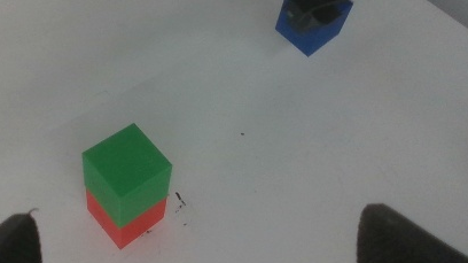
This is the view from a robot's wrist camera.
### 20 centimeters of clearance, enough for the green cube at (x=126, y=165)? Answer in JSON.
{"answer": true}

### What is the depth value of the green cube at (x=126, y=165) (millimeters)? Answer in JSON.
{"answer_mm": 405}

